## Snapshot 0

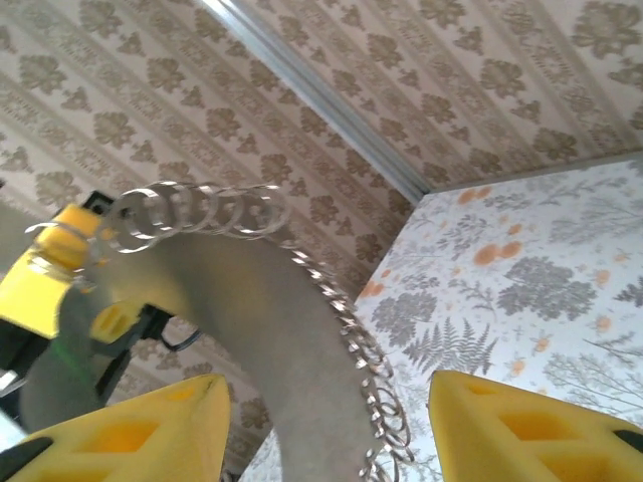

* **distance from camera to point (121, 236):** 14.8 cm.
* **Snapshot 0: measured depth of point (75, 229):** 14.6 cm.
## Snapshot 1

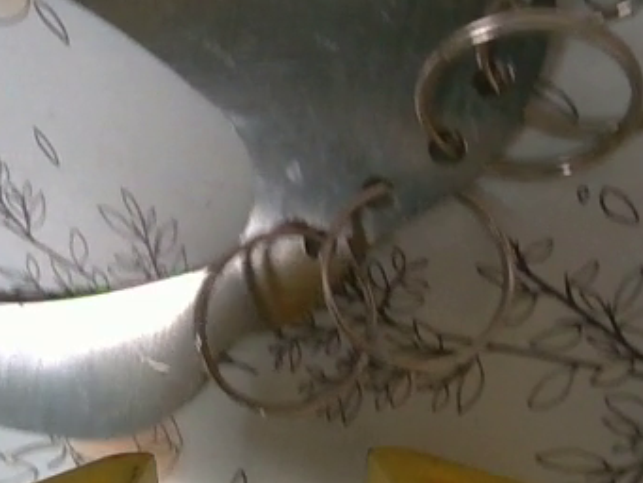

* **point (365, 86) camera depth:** 8.7 cm.
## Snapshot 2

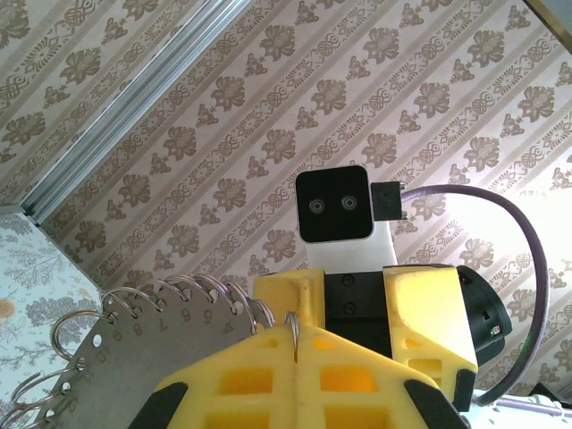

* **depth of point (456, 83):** 65.1 cm.
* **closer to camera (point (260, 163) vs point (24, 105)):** Point (24, 105).
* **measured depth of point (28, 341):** 46.2 cm.
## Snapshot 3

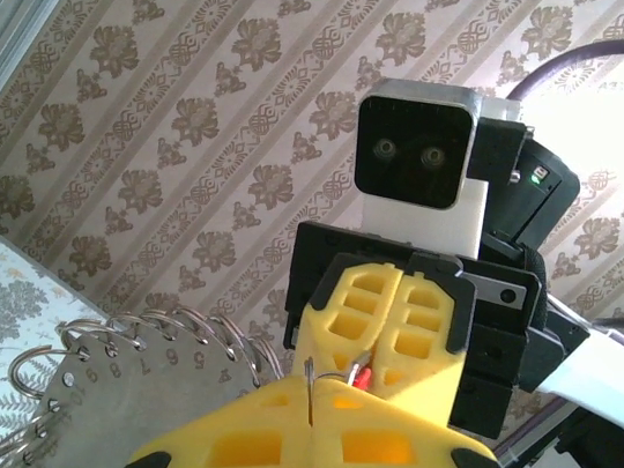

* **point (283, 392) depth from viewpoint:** 8.3 cm.
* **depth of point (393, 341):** 13.4 cm.
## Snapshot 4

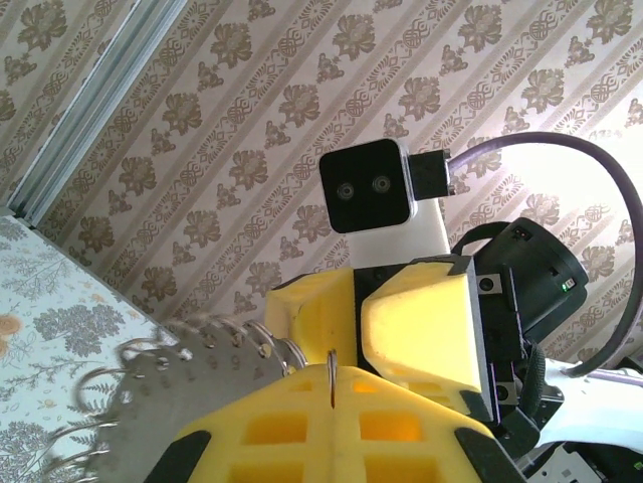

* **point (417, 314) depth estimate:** 10.8 cm.
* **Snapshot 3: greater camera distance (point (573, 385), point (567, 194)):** Point (573, 385).
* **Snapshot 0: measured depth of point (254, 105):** 79.9 cm.
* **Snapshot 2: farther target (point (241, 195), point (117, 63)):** Point (241, 195).
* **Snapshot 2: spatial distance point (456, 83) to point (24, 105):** 72.0 cm.
